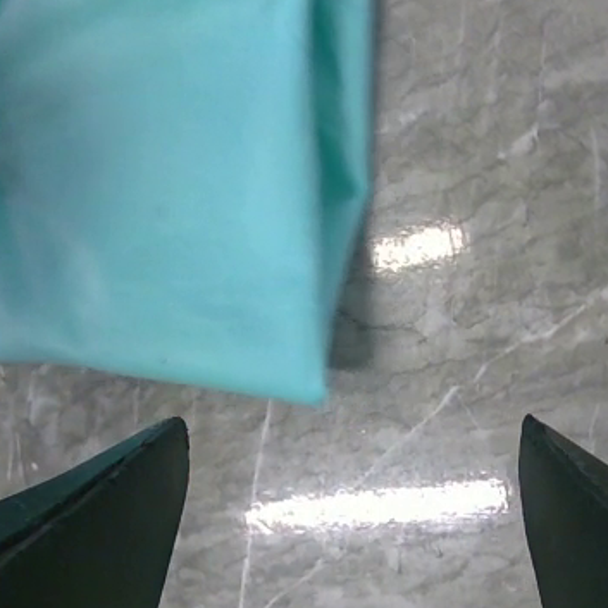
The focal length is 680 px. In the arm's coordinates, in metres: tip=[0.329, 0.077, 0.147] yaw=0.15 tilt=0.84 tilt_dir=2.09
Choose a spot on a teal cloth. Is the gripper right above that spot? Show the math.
Teal cloth: pixel (162, 99)
Going straight down, the gripper lands at: (491, 365)
Offset right in the image ≈ -0.136 m
Offset up in the image ≈ 0.111 m
Image right, in the arm's axes = (cos(yaw), sin(yaw)) = (cos(0.15), sin(0.15)) = (0.989, 0.149)
Image up, in the arm's axes = (-sin(yaw), cos(yaw)) = (-0.149, 0.989)
Move = offset right * image right + offset up * image up = -0.136 * (0.989, 0.149) + 0.111 * (-0.149, 0.989) = (-0.151, 0.090) m
Target = tip + move = (0.329, 0.077) + (-0.151, 0.090) = (0.178, 0.167) m
Distance to move = sqrt((-0.151)^2 + 0.090^2) = 0.176 m
Lined up (within 0.02 m)? 0.176 >= 0.02, so no
